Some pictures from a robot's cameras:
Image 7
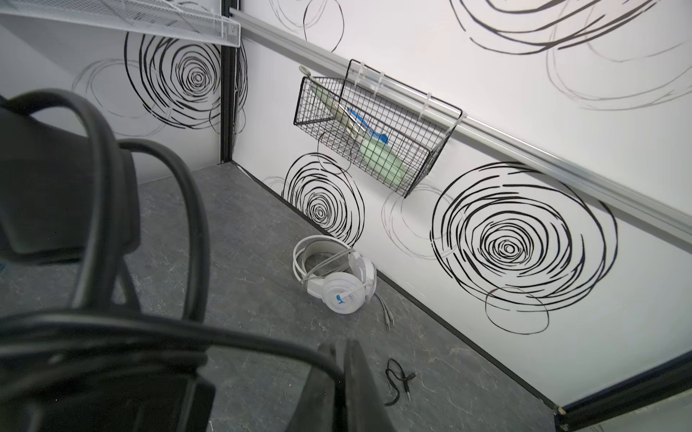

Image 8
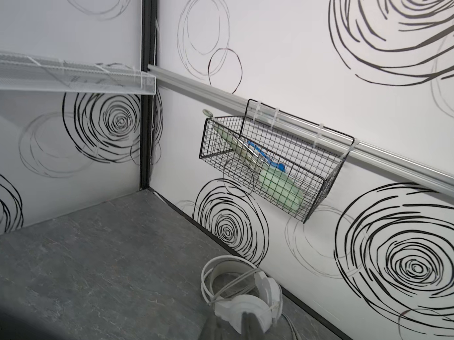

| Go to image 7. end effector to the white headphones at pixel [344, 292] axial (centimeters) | 31.9 |
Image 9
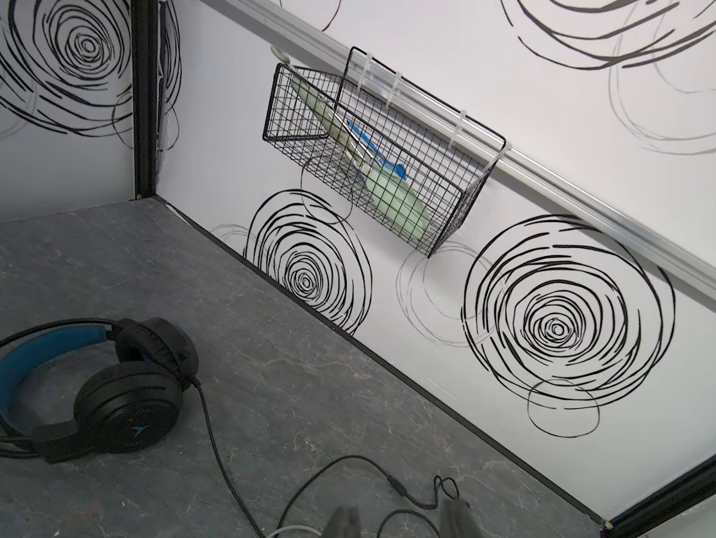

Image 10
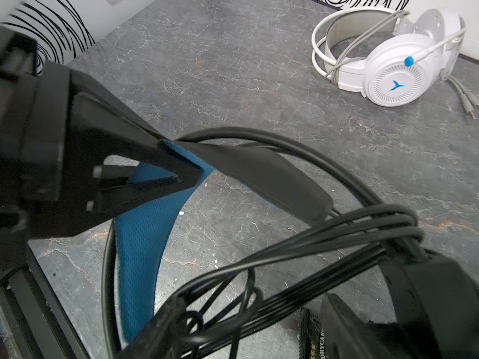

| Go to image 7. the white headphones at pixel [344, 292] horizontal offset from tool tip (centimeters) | 1.8 to the right |
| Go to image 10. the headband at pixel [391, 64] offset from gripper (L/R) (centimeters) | 19.1 to the right |
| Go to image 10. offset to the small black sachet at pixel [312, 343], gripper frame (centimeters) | 6.7 to the right, 16.0 down, 6.9 forward |
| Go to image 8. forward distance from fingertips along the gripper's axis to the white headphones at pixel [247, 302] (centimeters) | 26.7 |
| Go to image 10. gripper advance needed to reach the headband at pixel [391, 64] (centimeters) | 25.8 |
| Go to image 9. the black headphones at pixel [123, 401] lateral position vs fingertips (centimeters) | 28.7 to the left |
